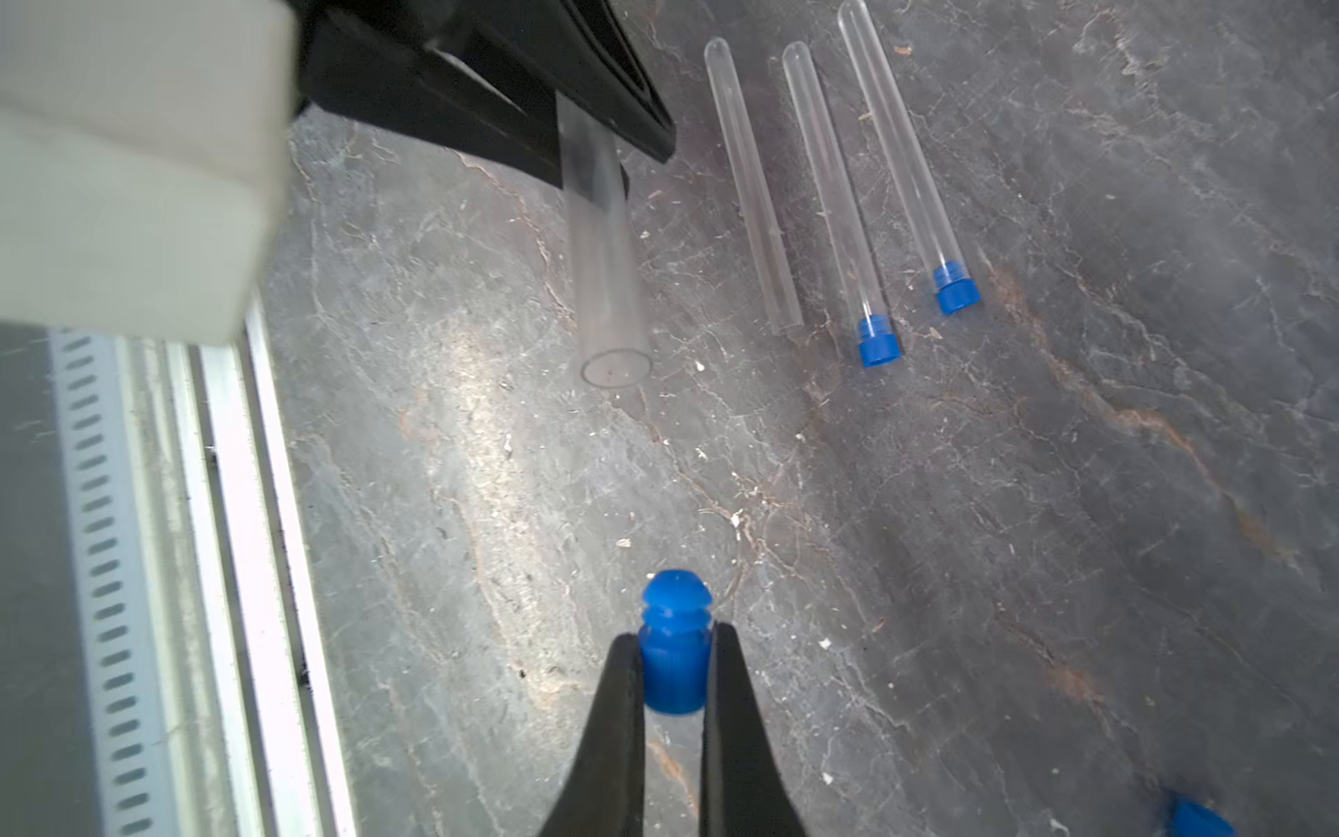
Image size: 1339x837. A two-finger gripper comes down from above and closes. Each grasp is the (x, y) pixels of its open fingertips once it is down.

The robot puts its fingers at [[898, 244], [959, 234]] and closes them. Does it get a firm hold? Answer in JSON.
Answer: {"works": true}

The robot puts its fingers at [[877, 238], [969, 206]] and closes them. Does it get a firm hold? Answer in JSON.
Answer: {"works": true}

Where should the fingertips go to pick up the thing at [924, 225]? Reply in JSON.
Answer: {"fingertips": [[890, 244], [962, 217]]}

